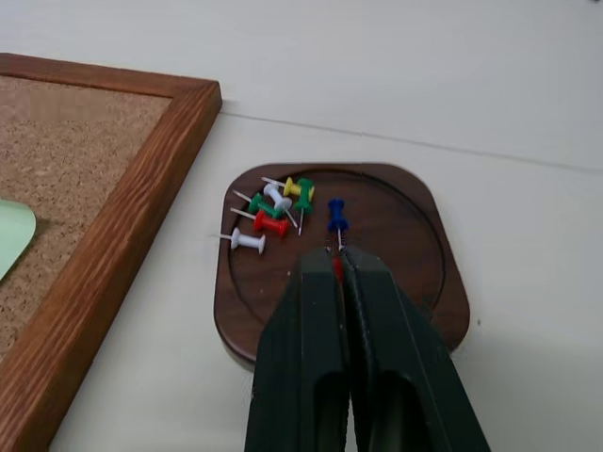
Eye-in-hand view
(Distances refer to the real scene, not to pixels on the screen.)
Between the point at (41, 424) and the point at (88, 135), the distance is 140 mm.
The estimated distance from the point at (122, 96) to the point at (185, 333) is 150 mm.
Of the point at (88, 135) and the point at (291, 294), the one farther from the camera is the point at (88, 135).
The straight-line distance between the point at (206, 102) and the point at (291, 294) is 163 mm.
